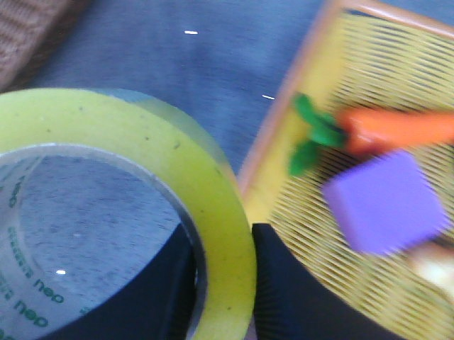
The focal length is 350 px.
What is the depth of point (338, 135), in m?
0.312
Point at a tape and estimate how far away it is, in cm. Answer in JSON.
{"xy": [142, 136], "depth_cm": 8.3}
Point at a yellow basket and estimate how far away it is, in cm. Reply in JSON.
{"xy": [371, 52], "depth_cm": 34.1}
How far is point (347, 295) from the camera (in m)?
0.306
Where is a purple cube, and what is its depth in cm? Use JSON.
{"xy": [385, 205], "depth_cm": 27.0}
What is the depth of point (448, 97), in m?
0.343
